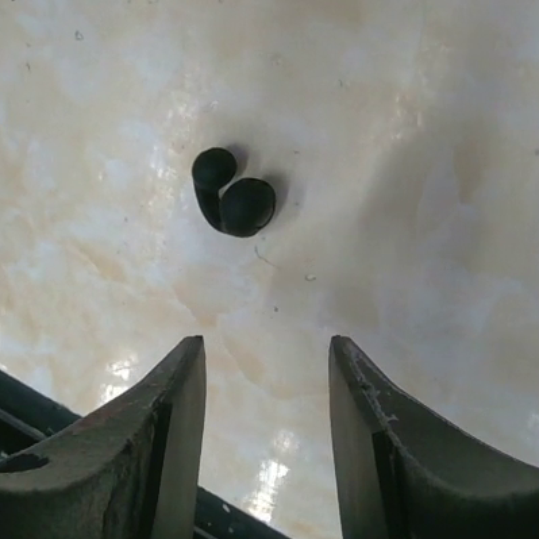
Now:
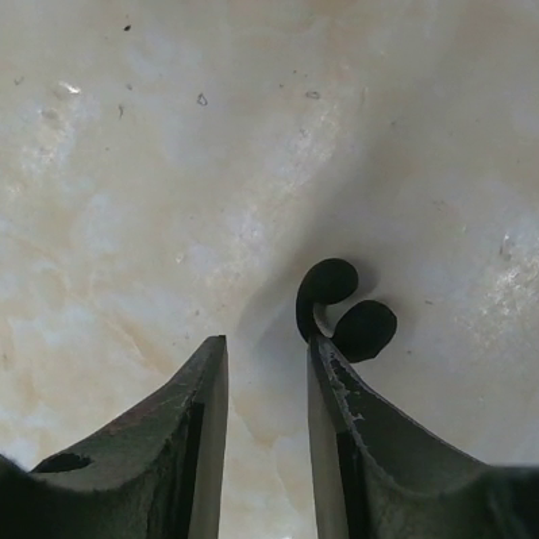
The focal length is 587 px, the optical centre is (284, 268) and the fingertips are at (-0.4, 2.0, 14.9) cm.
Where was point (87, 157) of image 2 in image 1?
[16, 113]
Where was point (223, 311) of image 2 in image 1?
[143, 211]
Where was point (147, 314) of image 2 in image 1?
[92, 231]
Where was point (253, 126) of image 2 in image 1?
[119, 44]
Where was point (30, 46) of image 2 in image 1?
out of view
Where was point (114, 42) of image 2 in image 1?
[8, 13]
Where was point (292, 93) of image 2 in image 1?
[138, 5]
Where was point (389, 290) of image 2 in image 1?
[261, 161]
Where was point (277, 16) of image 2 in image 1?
out of view
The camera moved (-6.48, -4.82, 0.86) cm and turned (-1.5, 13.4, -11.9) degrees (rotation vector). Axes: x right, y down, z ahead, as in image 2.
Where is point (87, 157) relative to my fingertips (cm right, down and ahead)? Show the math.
Same point in image 1: (16, 113)
Lens distortion: small
Corrected for the turn = (16, 113) rotated by (1.5, -13.4, 11.9) degrees = (-128, -3)
Disparity in x = -128 - 87 = -215 px
Pixels from centre = -128 - 284 = -412 px
Depth = (focal length * move right - pixels from centre * move ahead) / disparity = (587 * (-6.48) - (-412) * 0.86) / (-215) = (-3803.76 - (-354.32)) / (-215) = -3449.44 / (-215) = 16.0 cm
Right of the camera = (x - centre x) * depth / focal length = (87 - 284) * 16.0 / 587 = -5.4 cm
Down from the camera = (y - centre y) * depth / focal length = (157 - 268) * 16.0 / 587 = -3.0 cm
From the fingertips = (right, down, depth) - fingertips = (-5.4, -3.0, 16.0) - (-0.4, 2.0, 14.9) = (-5.0, -5.0, 1.1) cm
Between the fingers? no
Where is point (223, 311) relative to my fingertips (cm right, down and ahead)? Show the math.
Same point in image 1: (143, 211)
Lens distortion: small
Corrected for the turn = (143, 211) rotated by (1.5, -13.4, 11.9) degrees = (5, 144)
Disparity in x = 5 - 223 = -218 px
Pixels from centre = 5 - 284 = -279 px
Depth = (focal length * move right - pixels from centre * move ahead) / disparity = (587 * (-6.48) - (-279) * 0.86) / (-218) = (-3803.76 - (-239.94)) / (-218) = -3563.82 / (-218) = 16.3 cm
Right of the camera = (x - centre x) * depth / focal length = (223 - 284) * 16.3 / 587 = -1.7 cm
Down from the camera = (y - centre y) * depth / focal length = (311 - 268) * 16.3 / 587 = 1.2 cm
From the fingertips = (right, down, depth) - fingertips = (-1.7, 1.2, 16.3) - (-0.4, 2.0, 14.9) = (-1.3, -0.8, 1.4) cm
Between the fingers? no
